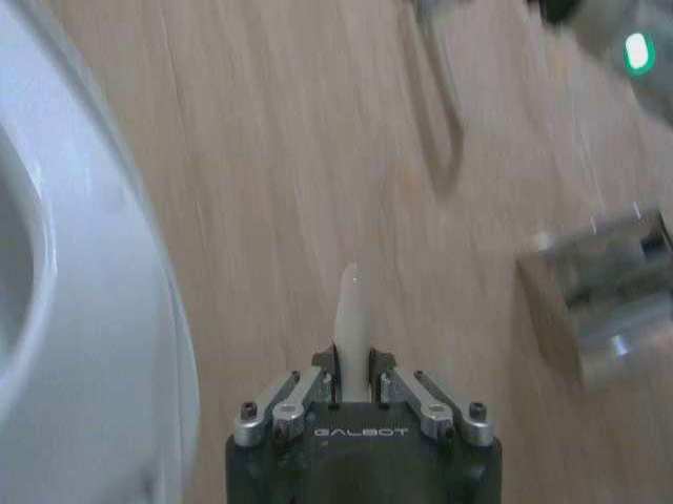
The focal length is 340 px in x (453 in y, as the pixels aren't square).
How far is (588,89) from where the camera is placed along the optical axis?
0.490 metres

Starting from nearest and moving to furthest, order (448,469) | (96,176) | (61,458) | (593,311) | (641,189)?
(448,469) → (61,458) → (96,176) → (593,311) → (641,189)

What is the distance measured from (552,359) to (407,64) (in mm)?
386

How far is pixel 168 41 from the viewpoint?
23.16 inches

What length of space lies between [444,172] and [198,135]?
39.9 cm

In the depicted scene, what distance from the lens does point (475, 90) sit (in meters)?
0.512

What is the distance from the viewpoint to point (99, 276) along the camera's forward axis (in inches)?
7.80

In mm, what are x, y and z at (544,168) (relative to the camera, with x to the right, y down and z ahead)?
(292, -95, 492)

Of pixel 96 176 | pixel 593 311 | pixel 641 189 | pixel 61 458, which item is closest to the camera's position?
pixel 61 458

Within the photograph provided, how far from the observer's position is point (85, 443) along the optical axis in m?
0.180

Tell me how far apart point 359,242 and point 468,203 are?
16.6 centimetres

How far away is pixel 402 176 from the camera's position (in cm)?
51.9

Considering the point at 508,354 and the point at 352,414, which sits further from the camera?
the point at 508,354

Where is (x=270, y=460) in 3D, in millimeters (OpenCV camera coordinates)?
(-23, 50, 113)

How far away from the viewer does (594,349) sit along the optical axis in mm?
395

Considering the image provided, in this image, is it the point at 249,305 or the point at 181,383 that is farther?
the point at 249,305

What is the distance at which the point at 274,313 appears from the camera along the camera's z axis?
0.533m

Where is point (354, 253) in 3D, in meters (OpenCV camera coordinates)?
(0.021, -0.003, 0.523)

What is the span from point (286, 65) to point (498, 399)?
0.500 m

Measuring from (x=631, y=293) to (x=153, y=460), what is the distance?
1.607 feet

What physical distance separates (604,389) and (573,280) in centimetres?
15.5

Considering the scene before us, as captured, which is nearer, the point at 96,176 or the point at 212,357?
the point at 96,176

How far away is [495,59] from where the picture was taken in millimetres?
510
